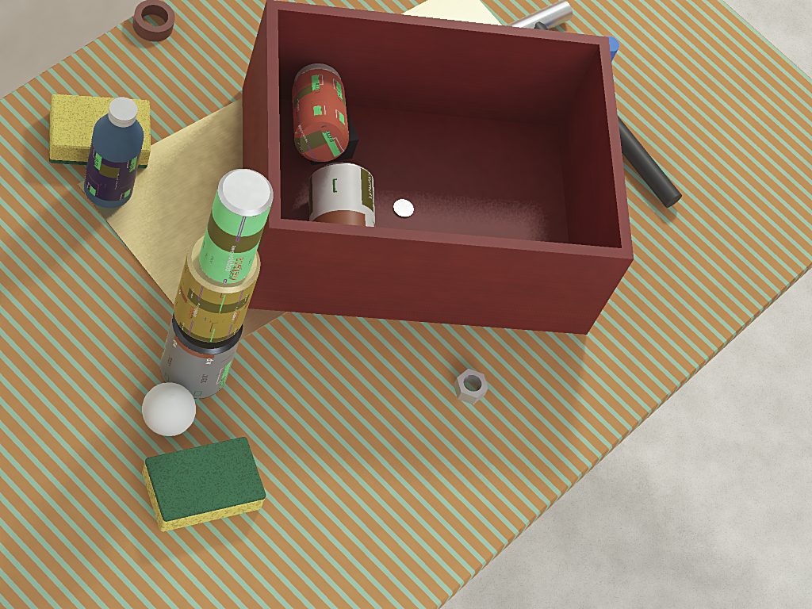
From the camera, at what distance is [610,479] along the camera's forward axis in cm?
310.4

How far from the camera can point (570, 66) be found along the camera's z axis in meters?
2.41

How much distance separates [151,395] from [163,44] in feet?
1.62

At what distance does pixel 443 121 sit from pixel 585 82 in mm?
181

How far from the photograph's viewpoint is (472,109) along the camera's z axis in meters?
2.48

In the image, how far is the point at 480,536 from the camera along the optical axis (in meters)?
2.22

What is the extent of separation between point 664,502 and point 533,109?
2.803ft

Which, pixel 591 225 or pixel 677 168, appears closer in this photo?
pixel 591 225

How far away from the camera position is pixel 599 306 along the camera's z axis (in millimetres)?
2321

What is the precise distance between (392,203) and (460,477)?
0.35 metres

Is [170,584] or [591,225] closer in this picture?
[170,584]

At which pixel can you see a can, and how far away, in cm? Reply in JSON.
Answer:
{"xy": [211, 300], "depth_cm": 205.6}

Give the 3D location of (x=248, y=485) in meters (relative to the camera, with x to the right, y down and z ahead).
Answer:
(-0.164, 0.189, 2.151)

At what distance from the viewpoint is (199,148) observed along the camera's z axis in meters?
2.38

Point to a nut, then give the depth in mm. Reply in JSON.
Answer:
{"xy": [474, 380], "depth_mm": 2306}

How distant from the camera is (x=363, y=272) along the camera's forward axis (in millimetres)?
2234

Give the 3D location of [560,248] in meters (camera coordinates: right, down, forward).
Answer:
(0.166, -0.060, 2.219)

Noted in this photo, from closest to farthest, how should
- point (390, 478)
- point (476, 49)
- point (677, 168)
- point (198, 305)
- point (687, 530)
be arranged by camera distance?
point (198, 305) < point (390, 478) < point (476, 49) < point (677, 168) < point (687, 530)

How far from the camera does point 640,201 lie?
2493 millimetres
